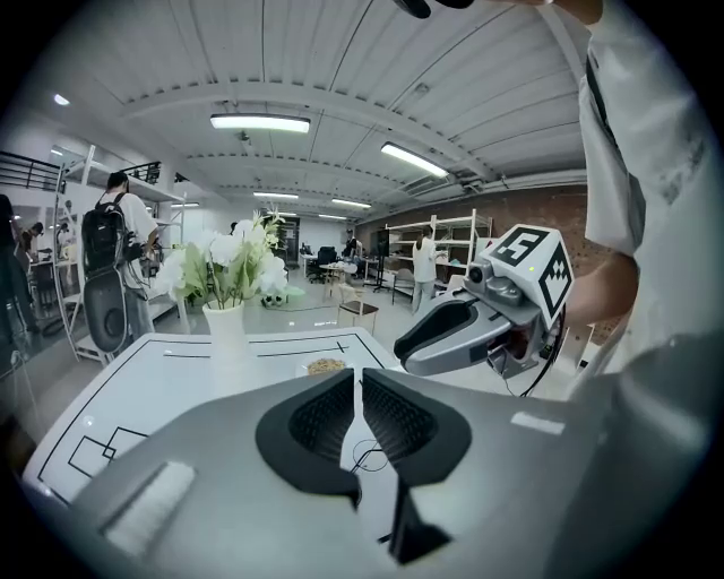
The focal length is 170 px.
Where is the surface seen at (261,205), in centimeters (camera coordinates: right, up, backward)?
(-269.9, 230.2, -429.6)

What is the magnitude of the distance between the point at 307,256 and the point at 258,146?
9.647 ft

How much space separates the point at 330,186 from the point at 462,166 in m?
3.16

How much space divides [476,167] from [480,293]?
11.787 ft

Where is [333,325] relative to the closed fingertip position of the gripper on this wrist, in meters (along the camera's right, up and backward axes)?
(-0.340, -0.556, -2.382)

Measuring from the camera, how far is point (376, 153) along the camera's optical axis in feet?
8.60

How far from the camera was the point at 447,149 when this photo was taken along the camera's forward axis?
1.99m

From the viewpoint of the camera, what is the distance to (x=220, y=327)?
18.9 cm

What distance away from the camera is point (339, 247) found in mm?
5205

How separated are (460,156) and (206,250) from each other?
3.39m

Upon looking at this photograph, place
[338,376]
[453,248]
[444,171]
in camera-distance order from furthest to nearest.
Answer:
[453,248]
[444,171]
[338,376]

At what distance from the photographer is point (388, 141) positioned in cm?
188.3

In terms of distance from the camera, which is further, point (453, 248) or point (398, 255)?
point (398, 255)

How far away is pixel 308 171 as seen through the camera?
320.3 cm

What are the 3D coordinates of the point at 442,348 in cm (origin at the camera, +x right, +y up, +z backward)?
(7.3, -5.4, -12.8)

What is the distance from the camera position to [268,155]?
8.902 feet

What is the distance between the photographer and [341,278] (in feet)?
13.50

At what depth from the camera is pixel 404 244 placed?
4824mm

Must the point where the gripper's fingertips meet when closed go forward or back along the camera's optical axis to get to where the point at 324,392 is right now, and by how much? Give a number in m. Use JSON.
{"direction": "back", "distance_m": 0.034}

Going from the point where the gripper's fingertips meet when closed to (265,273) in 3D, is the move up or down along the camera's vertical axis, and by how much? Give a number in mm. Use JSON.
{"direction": "up", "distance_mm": 68}

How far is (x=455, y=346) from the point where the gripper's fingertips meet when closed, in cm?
7.6

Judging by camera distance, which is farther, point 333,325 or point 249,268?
point 333,325

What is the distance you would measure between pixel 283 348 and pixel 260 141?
351.7cm

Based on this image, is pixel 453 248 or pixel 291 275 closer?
pixel 453 248

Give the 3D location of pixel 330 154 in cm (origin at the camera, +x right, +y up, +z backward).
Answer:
(-46.7, 251.1, -278.0)

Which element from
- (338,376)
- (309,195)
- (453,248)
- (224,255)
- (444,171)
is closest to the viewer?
(338,376)

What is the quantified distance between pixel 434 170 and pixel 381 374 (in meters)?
3.23
